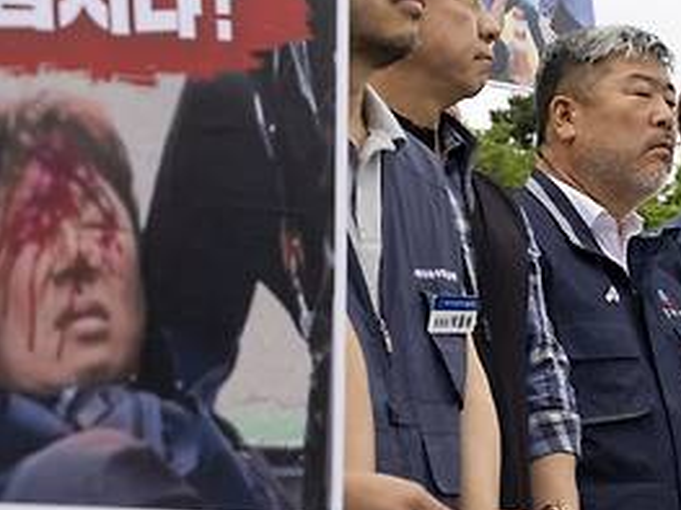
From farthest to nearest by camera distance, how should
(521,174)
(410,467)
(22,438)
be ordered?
1. (521,174)
2. (410,467)
3. (22,438)

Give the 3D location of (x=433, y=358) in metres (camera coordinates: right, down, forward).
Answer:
(0.14, 0.16, 3.11)

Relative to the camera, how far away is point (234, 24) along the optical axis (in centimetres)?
209

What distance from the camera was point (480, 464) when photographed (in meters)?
3.16

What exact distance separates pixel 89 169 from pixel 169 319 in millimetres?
165

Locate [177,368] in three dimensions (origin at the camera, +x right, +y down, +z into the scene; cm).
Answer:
(-15, 11, 198)

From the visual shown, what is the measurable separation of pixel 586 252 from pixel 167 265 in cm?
211

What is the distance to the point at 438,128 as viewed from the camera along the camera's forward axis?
12.0 feet

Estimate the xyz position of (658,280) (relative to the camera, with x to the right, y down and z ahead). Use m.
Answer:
(0.65, 0.05, 4.21)

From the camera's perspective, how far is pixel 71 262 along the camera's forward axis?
190cm

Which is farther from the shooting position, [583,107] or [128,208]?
[583,107]

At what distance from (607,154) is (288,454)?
2225 mm

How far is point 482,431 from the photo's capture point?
317 centimetres

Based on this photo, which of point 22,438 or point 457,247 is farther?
point 457,247

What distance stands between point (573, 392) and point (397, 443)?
2.89 ft

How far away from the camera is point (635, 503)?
12.6 feet

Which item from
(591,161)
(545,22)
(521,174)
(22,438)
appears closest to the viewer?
(22,438)

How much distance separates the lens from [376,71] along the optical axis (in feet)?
11.0

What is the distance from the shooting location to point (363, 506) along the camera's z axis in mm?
2431

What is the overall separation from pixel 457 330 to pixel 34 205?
1366 mm

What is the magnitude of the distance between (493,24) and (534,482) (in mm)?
819

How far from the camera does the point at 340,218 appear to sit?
7.17ft

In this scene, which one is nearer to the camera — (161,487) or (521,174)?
(161,487)
